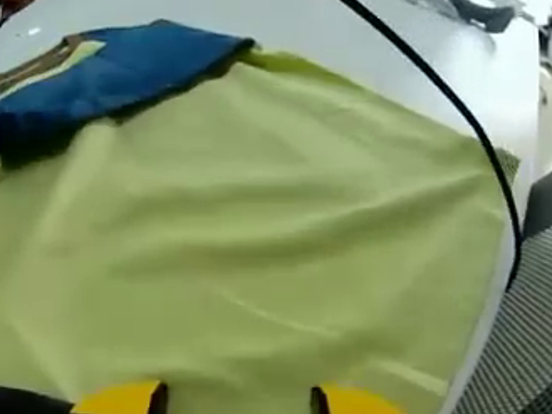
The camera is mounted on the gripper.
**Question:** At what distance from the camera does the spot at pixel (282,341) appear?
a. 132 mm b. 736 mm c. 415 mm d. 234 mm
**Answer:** a

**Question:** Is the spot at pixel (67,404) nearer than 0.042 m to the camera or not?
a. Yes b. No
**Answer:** b

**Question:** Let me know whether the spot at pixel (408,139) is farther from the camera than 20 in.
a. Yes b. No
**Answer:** b

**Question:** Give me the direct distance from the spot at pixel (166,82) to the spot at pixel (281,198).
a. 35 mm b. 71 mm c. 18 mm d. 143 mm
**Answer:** d

